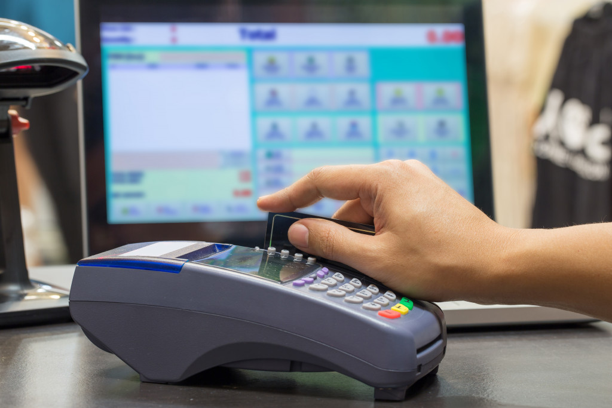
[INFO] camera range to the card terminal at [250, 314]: 36.3 centimeters.
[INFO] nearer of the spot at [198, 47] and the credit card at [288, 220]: The credit card at [288, 220].
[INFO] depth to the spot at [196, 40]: 65.6 centimeters.
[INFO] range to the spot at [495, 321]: 49.8 centimeters.
